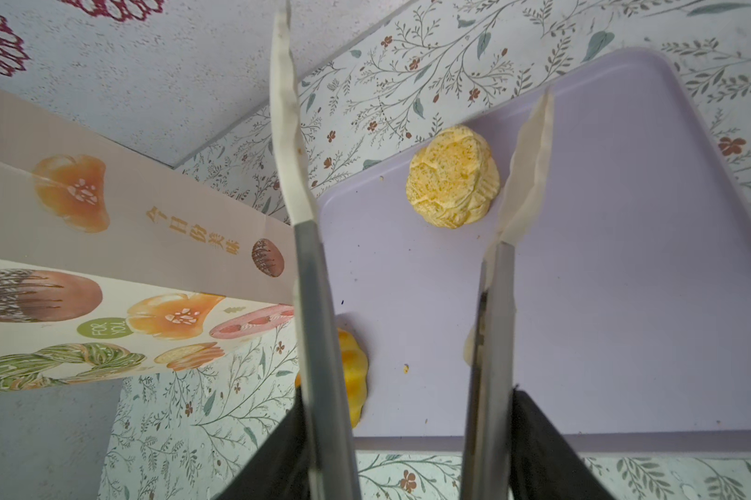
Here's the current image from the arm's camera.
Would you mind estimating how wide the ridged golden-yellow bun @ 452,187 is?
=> 7.7 cm
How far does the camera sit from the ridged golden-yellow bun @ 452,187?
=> 25.5 cm
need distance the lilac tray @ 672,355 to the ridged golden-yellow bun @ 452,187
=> 18.1 cm
